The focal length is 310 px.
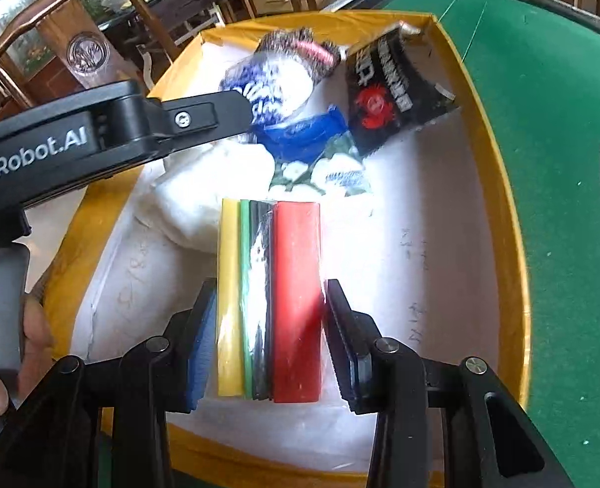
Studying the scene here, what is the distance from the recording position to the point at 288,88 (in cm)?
16.8

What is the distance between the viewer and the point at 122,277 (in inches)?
6.50

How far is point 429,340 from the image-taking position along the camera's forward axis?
124 millimetres

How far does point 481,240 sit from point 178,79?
260mm

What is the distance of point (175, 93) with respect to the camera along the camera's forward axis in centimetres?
22.4

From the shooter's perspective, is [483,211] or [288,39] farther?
[288,39]

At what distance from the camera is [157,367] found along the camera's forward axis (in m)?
0.069

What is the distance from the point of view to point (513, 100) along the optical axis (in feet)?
0.605

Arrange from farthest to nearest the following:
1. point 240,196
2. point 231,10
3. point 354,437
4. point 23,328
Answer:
point 231,10 → point 240,196 → point 354,437 → point 23,328

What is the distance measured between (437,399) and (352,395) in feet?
0.085

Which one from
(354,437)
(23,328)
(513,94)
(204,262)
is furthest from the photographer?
(513,94)

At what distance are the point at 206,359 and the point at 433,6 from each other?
1.512ft

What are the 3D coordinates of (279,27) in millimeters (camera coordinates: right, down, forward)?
(-15, -197, 229)

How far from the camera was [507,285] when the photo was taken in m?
0.100

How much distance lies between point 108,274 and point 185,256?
5.7cm

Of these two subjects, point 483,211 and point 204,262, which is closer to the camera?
point 483,211

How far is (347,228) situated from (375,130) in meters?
0.062

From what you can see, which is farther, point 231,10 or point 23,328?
point 231,10

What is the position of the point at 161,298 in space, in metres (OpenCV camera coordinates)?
(-0.076, 0.032, 0.156)

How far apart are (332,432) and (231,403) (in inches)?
1.90

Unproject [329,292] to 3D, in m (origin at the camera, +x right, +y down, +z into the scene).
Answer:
(0.011, 0.018, 0.111)

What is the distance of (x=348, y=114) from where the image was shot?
17.9cm

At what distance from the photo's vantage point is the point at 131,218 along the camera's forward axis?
0.612 feet
